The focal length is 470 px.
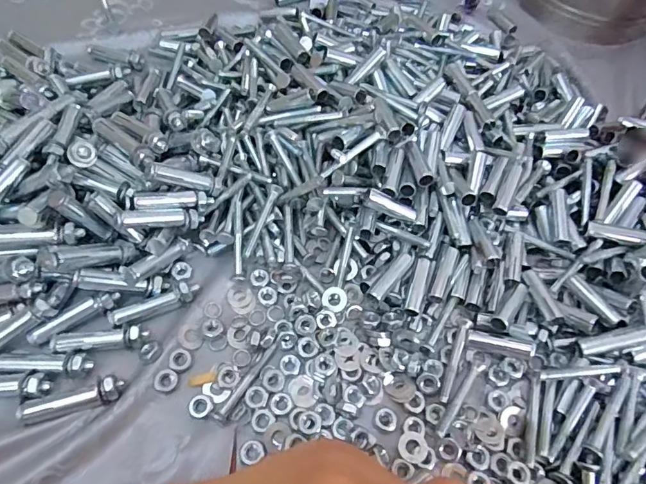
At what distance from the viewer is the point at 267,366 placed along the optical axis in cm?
28.0

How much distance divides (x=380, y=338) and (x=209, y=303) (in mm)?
113

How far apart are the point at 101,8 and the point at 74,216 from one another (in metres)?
0.293

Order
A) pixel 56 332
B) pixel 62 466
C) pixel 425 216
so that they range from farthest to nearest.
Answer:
pixel 425 216 → pixel 56 332 → pixel 62 466

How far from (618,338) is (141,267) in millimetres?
300

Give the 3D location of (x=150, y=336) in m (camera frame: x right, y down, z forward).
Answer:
(-0.106, 0.058, 0.284)

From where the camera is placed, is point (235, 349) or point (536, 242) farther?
point (536, 242)

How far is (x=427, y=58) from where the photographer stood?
0.405 metres

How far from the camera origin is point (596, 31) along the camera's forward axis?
1.661 feet

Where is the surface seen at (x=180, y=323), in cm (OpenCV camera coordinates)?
(-9.0, 5.2, 29.4)

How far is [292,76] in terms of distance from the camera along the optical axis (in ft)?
1.222

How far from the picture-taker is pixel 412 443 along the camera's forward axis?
0.866 feet

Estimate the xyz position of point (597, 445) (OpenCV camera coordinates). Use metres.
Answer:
(0.152, 0.113, 0.258)

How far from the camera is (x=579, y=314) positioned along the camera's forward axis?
298mm

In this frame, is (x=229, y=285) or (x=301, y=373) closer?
(x=301, y=373)

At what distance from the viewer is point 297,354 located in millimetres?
289

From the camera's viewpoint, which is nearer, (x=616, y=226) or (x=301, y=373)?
(x=301, y=373)

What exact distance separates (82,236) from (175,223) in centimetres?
5.6

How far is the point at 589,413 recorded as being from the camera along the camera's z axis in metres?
0.276

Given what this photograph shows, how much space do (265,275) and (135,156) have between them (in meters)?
0.117

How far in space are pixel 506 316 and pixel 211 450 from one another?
0.194 metres

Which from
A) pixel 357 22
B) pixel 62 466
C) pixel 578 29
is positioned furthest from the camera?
pixel 578 29

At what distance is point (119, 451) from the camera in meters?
0.253
